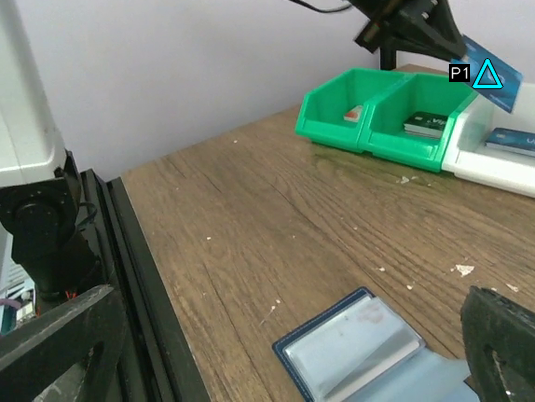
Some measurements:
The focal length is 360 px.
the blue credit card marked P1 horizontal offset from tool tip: 20.0cm right.
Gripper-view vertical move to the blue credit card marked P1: Up.
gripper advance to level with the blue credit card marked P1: 31.2cm.
